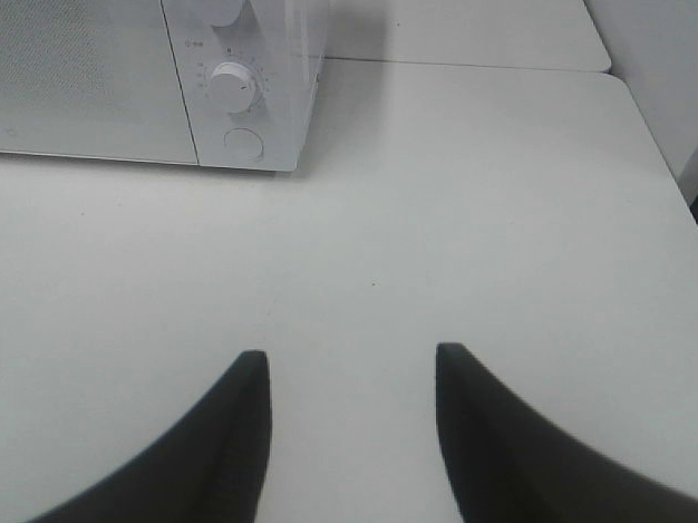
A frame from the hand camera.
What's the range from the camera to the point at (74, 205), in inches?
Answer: 19.8 in
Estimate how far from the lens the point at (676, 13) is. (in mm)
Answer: 555 mm
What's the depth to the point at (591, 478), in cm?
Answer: 7.2 cm
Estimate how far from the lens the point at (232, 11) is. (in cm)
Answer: 39.2 cm
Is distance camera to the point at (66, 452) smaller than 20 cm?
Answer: no
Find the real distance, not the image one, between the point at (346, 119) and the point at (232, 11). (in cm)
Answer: 22.5 cm
